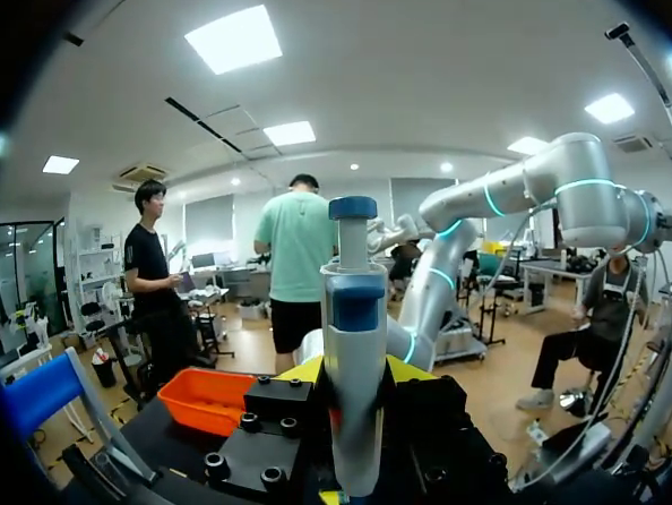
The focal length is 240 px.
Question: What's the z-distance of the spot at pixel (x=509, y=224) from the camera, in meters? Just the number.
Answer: 4.527

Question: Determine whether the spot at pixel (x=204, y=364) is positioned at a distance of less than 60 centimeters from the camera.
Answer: no

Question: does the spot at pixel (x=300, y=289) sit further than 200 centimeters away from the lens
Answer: no

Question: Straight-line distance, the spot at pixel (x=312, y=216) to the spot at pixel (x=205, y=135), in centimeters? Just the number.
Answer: 232.4

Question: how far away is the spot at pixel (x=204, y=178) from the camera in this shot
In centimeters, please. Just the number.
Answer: 374.1

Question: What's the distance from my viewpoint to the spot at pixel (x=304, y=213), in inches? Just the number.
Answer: 50.6

